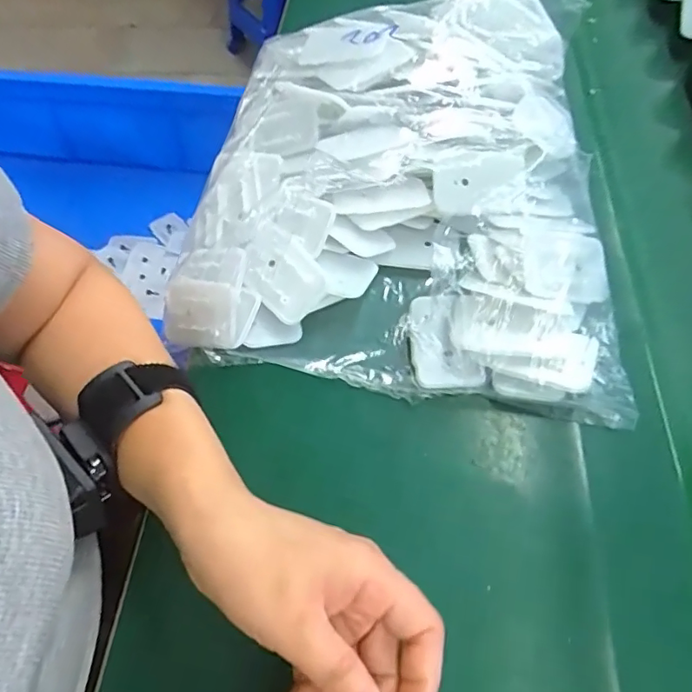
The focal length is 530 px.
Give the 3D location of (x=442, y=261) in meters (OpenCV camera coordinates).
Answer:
(0.060, -0.053, 0.331)

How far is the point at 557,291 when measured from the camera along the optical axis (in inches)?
12.65

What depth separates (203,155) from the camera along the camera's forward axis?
0.744 m

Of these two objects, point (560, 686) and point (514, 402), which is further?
point (514, 402)

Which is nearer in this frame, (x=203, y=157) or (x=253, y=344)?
(x=253, y=344)

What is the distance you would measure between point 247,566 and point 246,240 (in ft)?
0.737

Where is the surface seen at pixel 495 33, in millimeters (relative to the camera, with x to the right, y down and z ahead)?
(108, -227, 384)

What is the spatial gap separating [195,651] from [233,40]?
5.819 ft

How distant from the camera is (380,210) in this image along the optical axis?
0.370m

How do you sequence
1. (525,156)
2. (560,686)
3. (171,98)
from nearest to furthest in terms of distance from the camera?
(560,686) < (525,156) < (171,98)

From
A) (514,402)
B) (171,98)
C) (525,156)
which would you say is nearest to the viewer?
(514,402)

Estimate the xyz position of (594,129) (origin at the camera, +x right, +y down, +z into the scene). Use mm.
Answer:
(198, -174, 428)

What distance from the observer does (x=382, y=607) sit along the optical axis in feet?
0.724

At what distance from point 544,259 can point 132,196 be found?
69.8 centimetres

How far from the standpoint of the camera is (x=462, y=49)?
1.233 ft

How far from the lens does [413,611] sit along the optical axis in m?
0.220

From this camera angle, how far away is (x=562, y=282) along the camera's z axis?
32.1 cm

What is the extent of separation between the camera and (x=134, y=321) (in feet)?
1.051

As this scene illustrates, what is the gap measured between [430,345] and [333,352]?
0.229 ft

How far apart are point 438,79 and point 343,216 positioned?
11.9 cm

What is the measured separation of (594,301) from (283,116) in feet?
0.851

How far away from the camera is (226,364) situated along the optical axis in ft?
1.147
